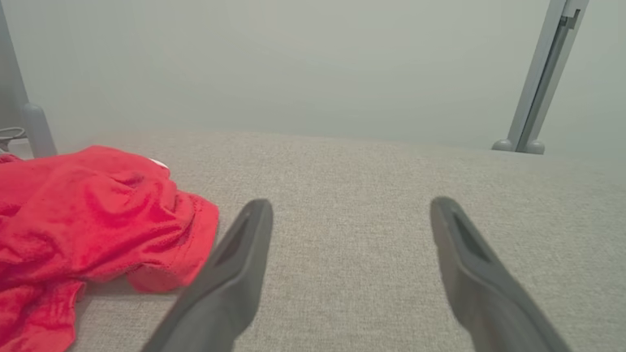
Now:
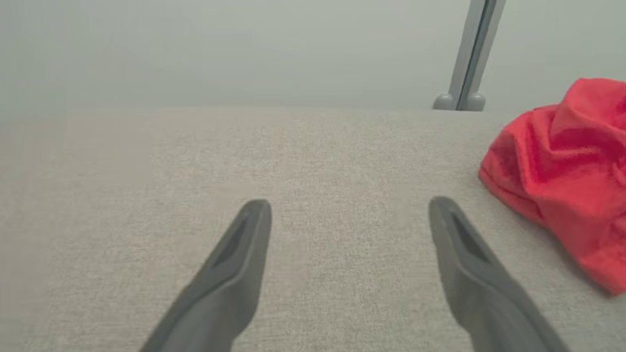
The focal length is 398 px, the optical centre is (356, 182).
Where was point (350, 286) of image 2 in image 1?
[440, 312]
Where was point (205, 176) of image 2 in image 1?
[289, 195]
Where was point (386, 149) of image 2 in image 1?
[461, 183]
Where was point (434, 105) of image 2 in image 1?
[493, 147]
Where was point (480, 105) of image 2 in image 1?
[539, 150]
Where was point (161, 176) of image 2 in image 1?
[247, 192]
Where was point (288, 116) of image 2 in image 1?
[361, 147]
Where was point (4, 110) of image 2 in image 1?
[86, 129]
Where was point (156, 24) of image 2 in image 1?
[234, 59]
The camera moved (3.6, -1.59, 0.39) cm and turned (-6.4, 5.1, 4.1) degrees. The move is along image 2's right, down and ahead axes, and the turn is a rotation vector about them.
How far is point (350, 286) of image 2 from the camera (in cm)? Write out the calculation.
Same point in image 1: (440, 312)
Lens distortion: small
Corrected for the turn = (440, 312) rotated by (6.4, -5.1, -4.1) degrees = (409, 258)
Shift in x = 409 - 350 = 59 px
Pixels from centre = 409 - 356 = 53 px
Depth = (focal length · move right - pixels from centre · move ahead) / shift = (398 · 3.6 - 53 · 0.39) / 59 = (1432.8 - 20.67) / 59 = 1412.13 / 59 = 23.9 cm
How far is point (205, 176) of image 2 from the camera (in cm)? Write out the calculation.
Same point in image 1: (289, 195)
Lens distortion: small
Corrected for the turn = (289, 195) rotated by (6.4, -5.1, -4.1) degrees = (251, 156)
Shift in x = 251 - 205 = 46 px
Pixels from centre = 251 - 356 = -105 px
Depth = (focal length · move right - pixels from centre · move ahead) / shift = (398 · 3.6 - (-105) · 0.39) / 46 = (1432.8 - (-40.95)) / 46 = 1473.75 / 46 = 32.0 cm
